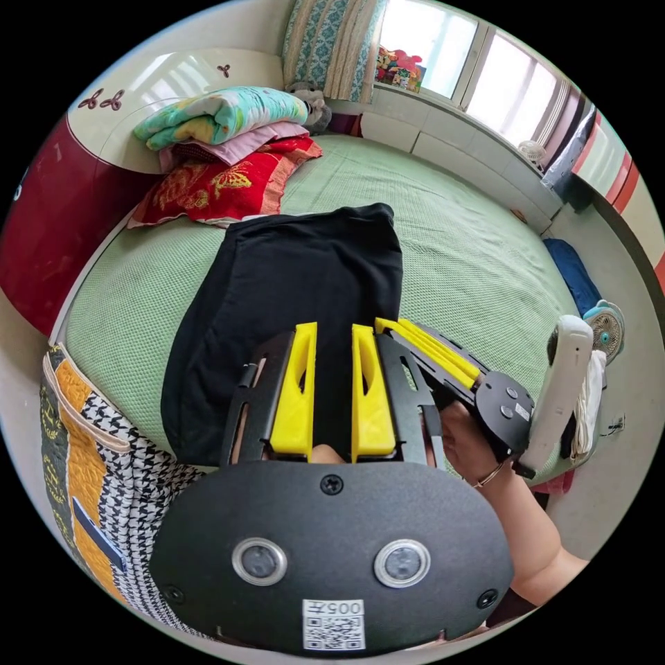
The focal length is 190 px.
Relative to the camera, is pixel (343, 279) nearer than pixel (235, 373)?
No
Range to pixel (177, 251)? In centimetres, please.
32.2 cm
Compare pixel (217, 362) with pixel (311, 233): which one is closer to the camera?
Pixel (217, 362)
Distance from pixel (439, 231) to pixel (343, 279)? In centimetres, please.
42.4 cm
